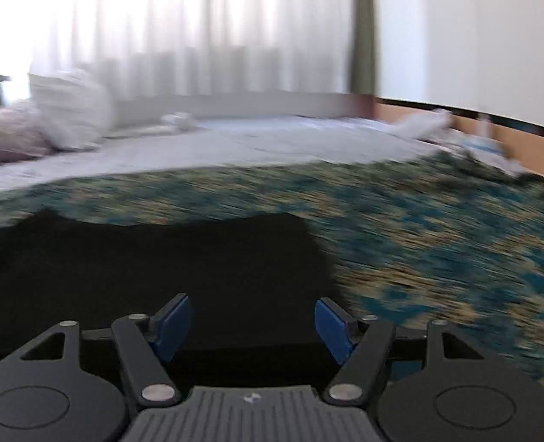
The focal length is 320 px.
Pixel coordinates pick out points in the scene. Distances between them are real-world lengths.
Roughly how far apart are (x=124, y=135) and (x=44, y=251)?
1.053m

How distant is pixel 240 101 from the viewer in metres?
1.661

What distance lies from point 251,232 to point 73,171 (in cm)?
60.1

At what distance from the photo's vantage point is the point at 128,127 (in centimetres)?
154.8

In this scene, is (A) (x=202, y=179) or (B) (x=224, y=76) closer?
(A) (x=202, y=179)

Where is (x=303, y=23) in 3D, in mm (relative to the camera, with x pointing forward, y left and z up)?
(1565, -192, 1109)

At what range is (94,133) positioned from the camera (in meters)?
1.029

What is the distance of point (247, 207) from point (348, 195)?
0.530 feet

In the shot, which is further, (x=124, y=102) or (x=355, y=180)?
(x=124, y=102)

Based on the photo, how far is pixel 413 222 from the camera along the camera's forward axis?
39.2 cm

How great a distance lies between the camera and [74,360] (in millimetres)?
61

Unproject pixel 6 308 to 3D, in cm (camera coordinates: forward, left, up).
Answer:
(19.2, 21.9, -7.2)

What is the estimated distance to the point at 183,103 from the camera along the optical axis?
159.6cm

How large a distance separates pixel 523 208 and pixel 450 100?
0.872m

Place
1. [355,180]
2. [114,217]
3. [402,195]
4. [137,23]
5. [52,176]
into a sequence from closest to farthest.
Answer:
[114,217]
[402,195]
[355,180]
[52,176]
[137,23]

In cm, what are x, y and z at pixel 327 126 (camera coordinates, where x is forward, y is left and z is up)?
(126.6, -23.0, 38.4)

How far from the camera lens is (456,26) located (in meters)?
0.950

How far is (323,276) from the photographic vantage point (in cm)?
25.7

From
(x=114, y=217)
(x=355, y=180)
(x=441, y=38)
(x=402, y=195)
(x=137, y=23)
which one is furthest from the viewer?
(x=137, y=23)

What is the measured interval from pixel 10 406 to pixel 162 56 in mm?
1790

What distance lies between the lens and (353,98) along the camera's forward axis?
5.813ft

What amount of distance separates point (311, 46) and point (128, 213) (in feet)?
5.276

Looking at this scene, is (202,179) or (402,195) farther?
(202,179)
